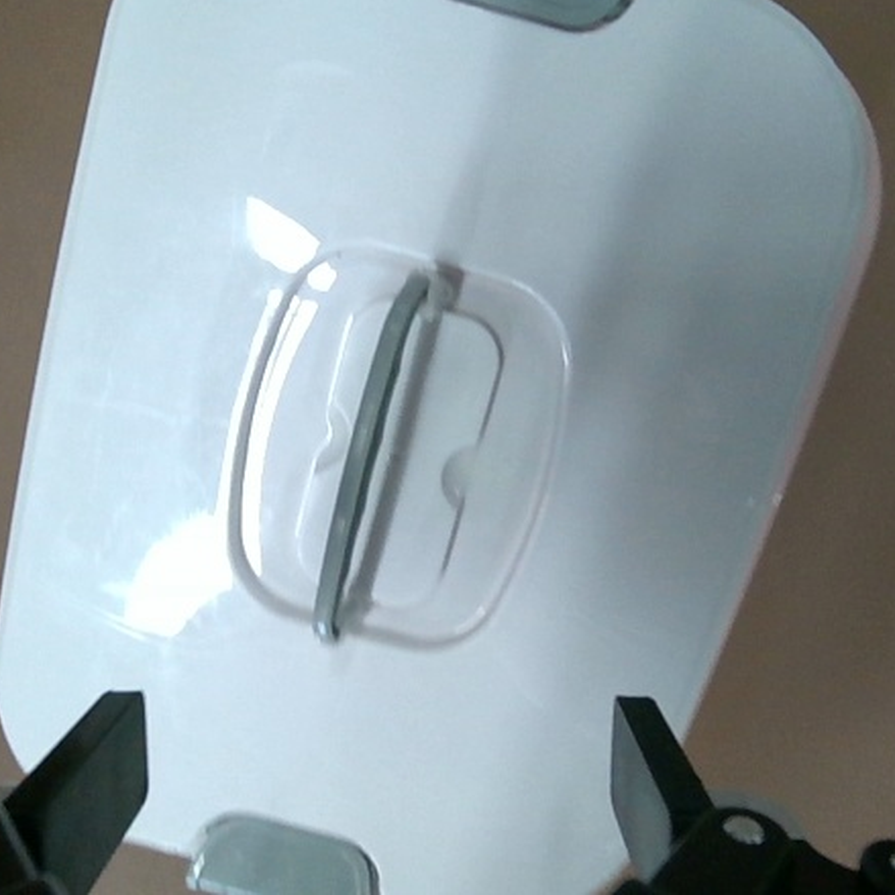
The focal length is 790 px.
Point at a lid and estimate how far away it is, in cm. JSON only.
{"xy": [451, 298], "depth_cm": 25.9}
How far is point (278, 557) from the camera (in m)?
0.27
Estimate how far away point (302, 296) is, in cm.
26.3
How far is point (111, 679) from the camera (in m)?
0.28
